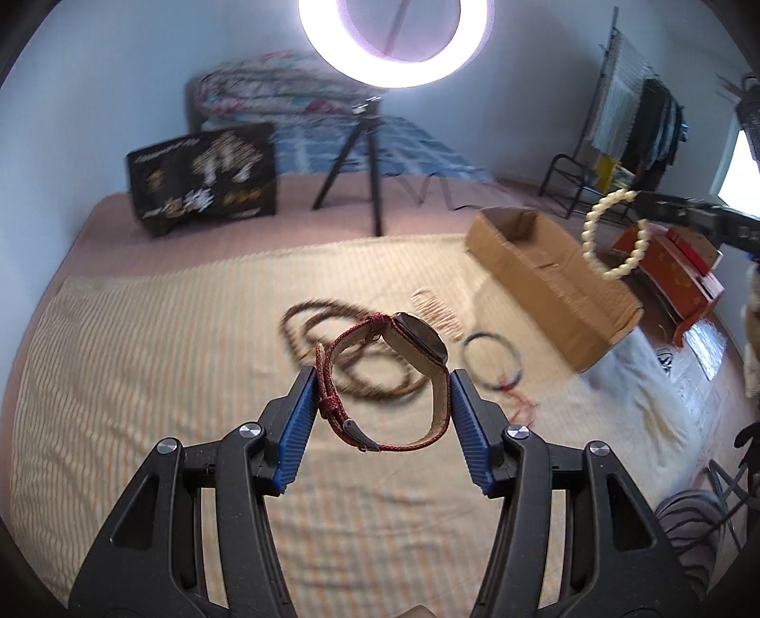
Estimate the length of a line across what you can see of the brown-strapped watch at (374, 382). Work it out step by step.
Real size ≈ 5.2 cm
Endpoints: (318, 386), (449, 379)
Size in the image = √((449 - 318)² + (386 - 379)²) = 131 px
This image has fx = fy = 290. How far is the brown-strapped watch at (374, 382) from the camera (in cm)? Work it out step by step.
Distance = focal length · real size / size in the image = 290 · 5.2 / 131 = 11.5 cm
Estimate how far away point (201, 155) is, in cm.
30.0
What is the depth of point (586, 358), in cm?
25.5
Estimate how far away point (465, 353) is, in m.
0.28
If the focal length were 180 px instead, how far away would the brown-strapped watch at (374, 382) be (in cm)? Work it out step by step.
Distance = focal length · real size / size in the image = 180 · 5.2 / 131 = 7.1 cm
